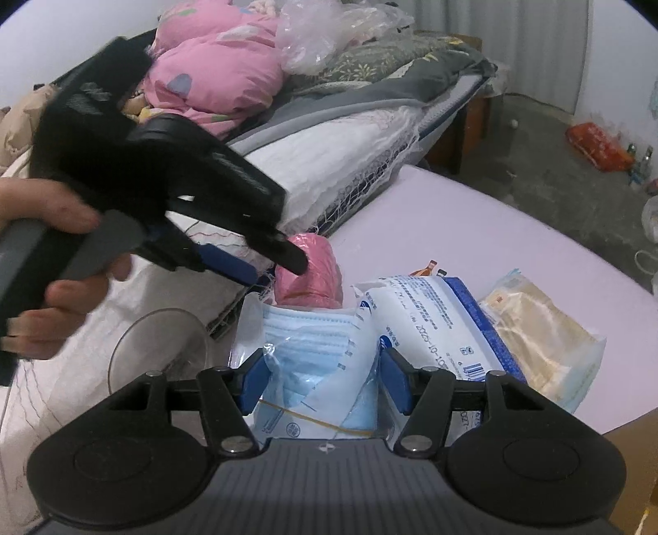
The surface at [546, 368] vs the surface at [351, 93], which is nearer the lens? surface at [546, 368]
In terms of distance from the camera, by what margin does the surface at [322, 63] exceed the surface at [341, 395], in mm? 338
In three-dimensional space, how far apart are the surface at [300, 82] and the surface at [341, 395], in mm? 563
